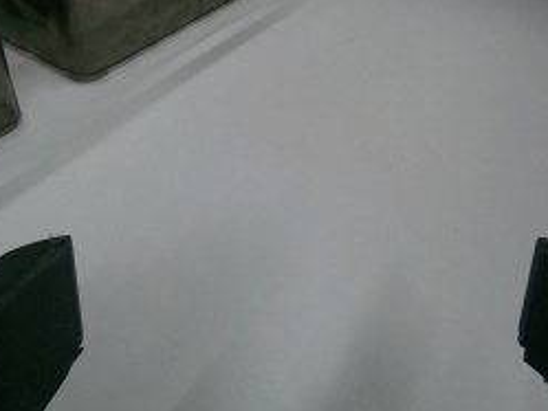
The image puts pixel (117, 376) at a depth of 13.2 centimeters.
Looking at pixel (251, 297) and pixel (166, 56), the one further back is pixel (166, 56).
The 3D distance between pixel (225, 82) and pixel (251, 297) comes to 12.1 centimeters.
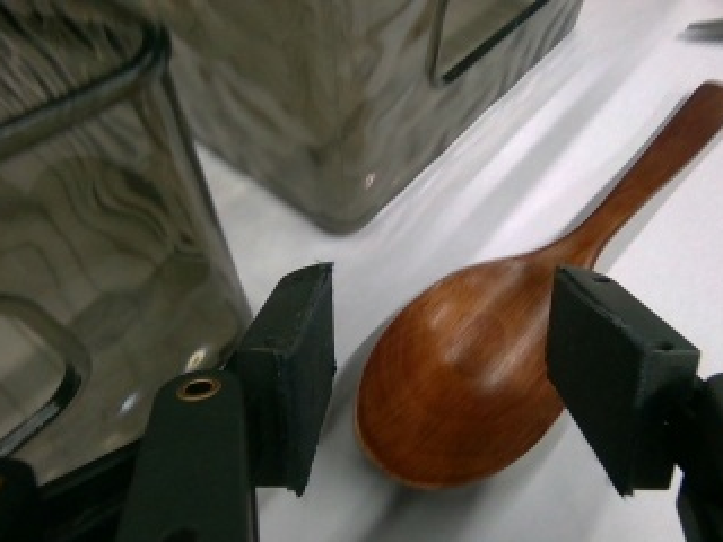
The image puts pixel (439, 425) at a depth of 9.6 centimeters.
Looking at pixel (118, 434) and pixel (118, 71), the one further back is pixel (118, 434).
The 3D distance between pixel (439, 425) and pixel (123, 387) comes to 6.1 centimeters.
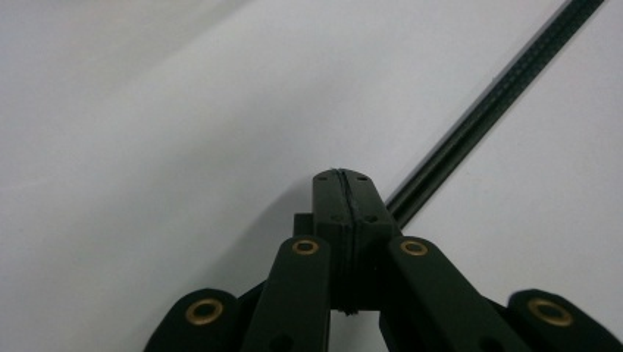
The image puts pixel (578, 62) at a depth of 14.6 centimeters.
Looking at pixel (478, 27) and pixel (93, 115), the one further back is pixel (478, 27).
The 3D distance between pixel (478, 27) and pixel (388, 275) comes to 13.7 centimeters.
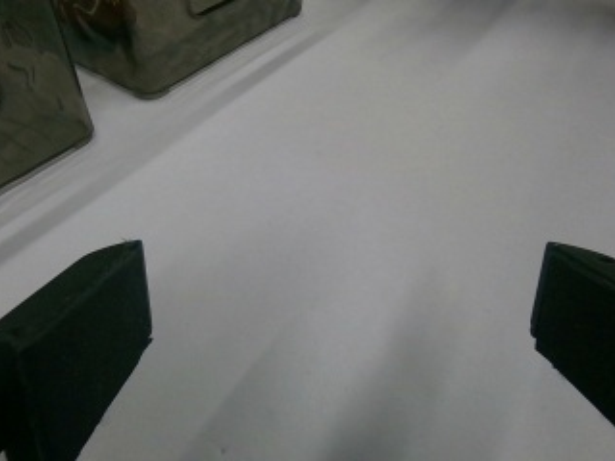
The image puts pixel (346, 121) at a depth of 22.4 centimeters.
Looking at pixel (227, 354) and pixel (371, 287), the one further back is pixel (371, 287).
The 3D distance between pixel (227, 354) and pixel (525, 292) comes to 11.8 centimeters.
